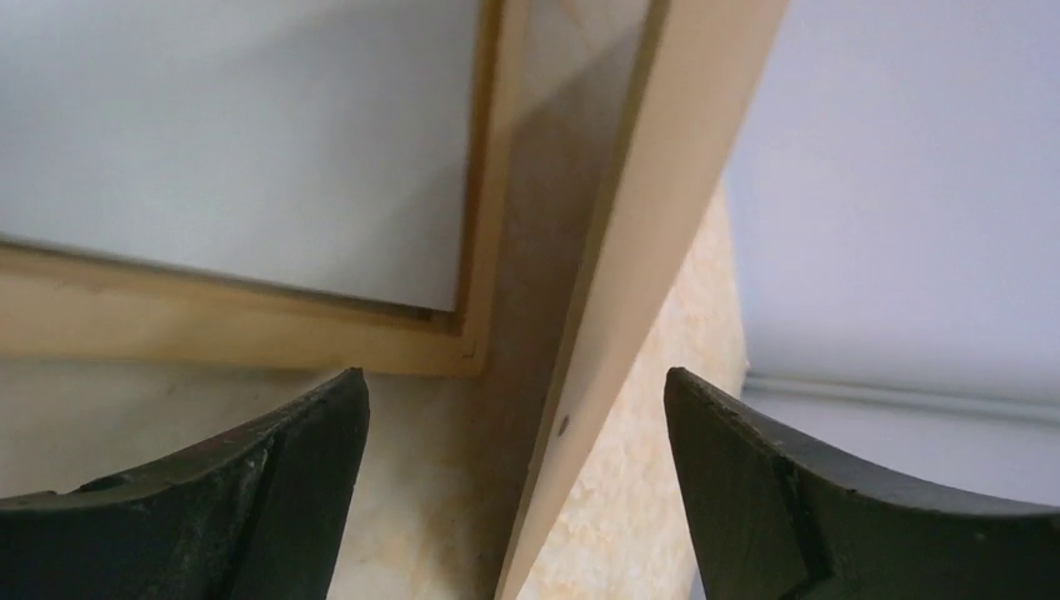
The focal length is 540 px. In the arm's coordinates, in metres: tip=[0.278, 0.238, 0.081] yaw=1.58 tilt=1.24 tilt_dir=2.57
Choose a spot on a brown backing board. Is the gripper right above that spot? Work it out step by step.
Brown backing board: pixel (86, 306)
Where the gripper would land: (354, 367)
Error right in the picture ≈ -0.079 m
Error up in the picture ≈ 0.017 m
Picture right, in the arm's axes = (cos(yaw), sin(yaw)) = (cos(1.58), sin(1.58)) = (-0.009, 1.000)
Picture up, in the arm's axes = (-sin(yaw), cos(yaw)) = (-1.000, -0.009)
Move = error right × picture right + error up × picture up = -0.079 × (-0.009, 1.000) + 0.017 × (-1.000, -0.009) = (-0.016, -0.079) m
New position = tip + move = (0.278, 0.238) + (-0.016, -0.079) = (0.262, 0.159) m
Length of the move = √((-0.016)² + (-0.079)²) = 0.081 m
Lined up (within 0.02 m)? 0.081 ≥ 0.02, so no
